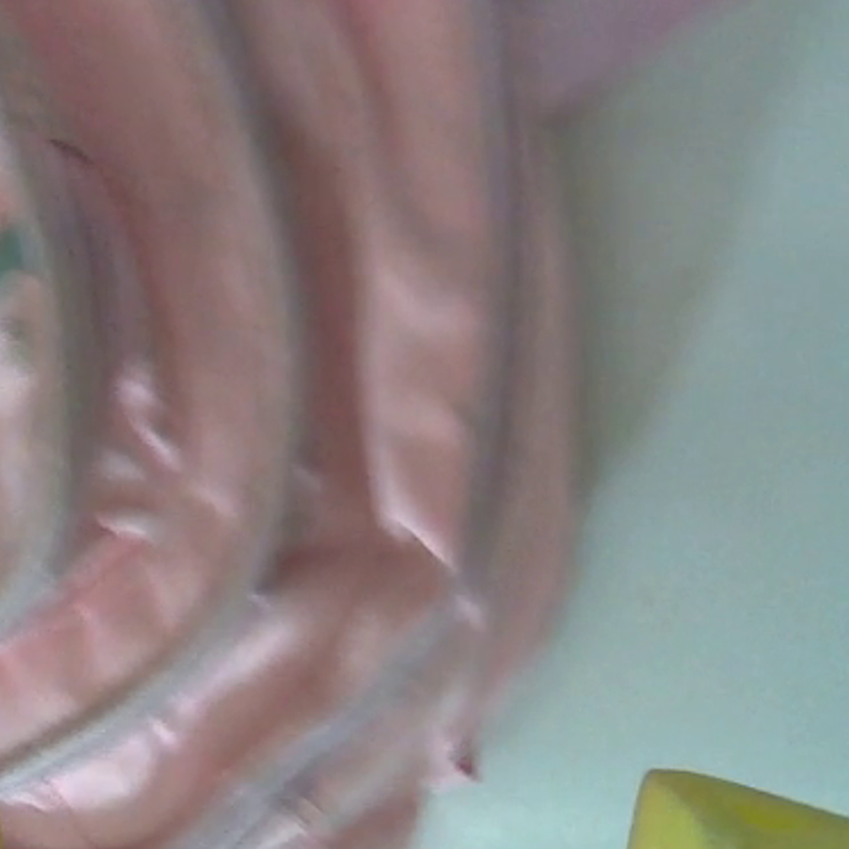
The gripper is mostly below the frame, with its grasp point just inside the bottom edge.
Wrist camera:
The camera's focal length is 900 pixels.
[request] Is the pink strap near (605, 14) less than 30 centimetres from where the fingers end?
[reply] yes
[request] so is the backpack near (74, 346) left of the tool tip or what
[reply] yes
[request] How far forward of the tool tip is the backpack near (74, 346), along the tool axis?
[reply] 8.9 centimetres
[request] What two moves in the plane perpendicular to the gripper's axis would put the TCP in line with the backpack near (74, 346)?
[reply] left 4.4 centimetres and up 2.3 centimetres
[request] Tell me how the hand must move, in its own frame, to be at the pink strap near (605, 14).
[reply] right 6.8 centimetres, up 8.0 centimetres and forward 17.0 centimetres
